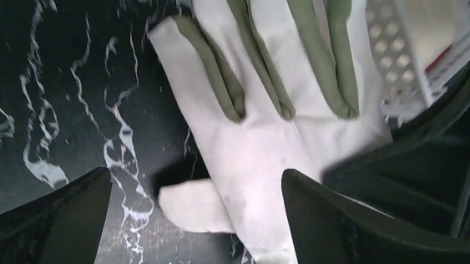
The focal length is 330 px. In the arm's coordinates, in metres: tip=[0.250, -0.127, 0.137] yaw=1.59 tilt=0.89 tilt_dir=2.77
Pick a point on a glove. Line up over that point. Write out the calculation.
Glove: at (269, 77)
Where the gripper would land: (131, 148)
Error right in the picture ≈ 0.067 m
Error up in the picture ≈ 0.051 m
Picture right, in the arm's axes = (cos(yaw), sin(yaw)) = (cos(1.59), sin(1.59)) = (-0.019, 1.000)
Picture up, in the arm's axes = (-sin(yaw), cos(yaw)) = (-1.000, -0.019)
Move = error right × picture right + error up × picture up = 0.067 × (-0.019, 1.000) + 0.051 × (-1.000, -0.019) = (-0.052, 0.066) m
Goal = tip + move = (0.250, -0.127) + (-0.052, 0.066) = (0.198, -0.061) m
Distance to move = √((-0.052)² + 0.066²) = 0.084 m
Lined up before the move (within 0.02 m)? 0.084 ≥ 0.02, so no
